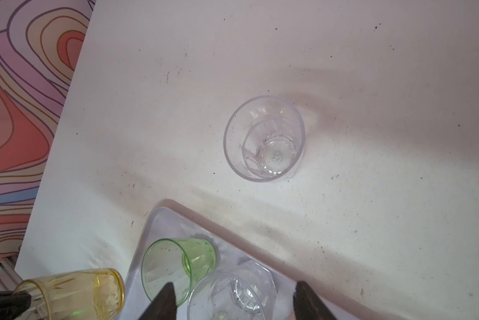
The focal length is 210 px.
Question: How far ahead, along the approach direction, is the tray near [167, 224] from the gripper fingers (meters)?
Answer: about 0.212 m

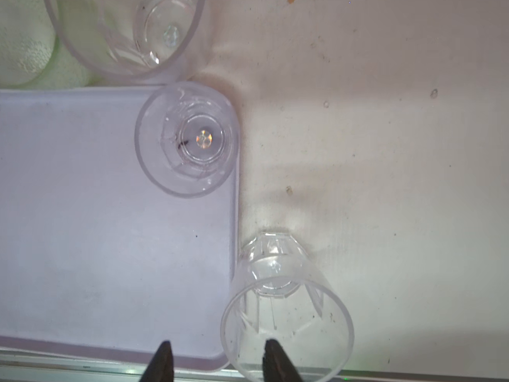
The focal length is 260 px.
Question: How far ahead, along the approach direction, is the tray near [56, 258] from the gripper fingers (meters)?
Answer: about 0.167 m

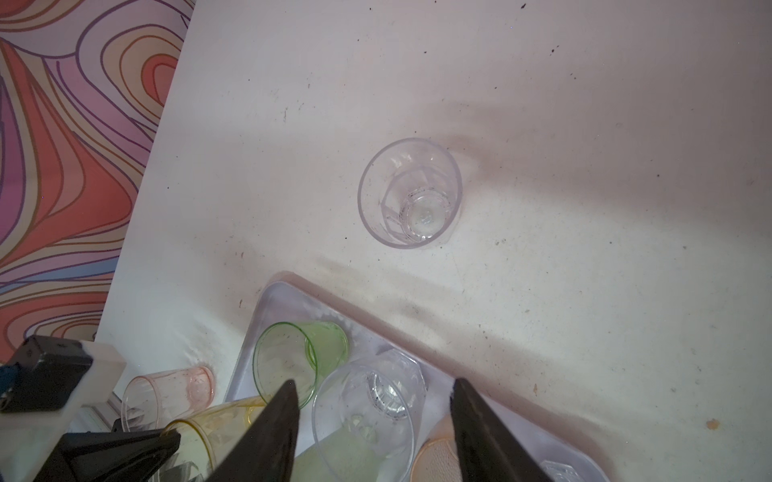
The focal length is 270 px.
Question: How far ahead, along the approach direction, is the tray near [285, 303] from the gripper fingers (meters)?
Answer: about 0.215 m

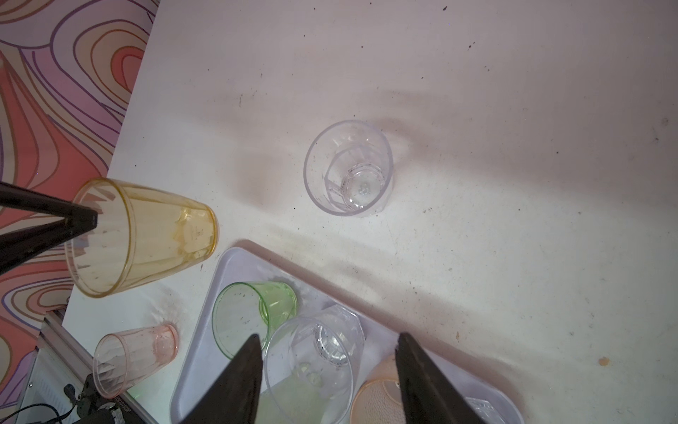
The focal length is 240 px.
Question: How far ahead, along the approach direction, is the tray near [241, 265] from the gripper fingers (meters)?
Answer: about 0.214 m

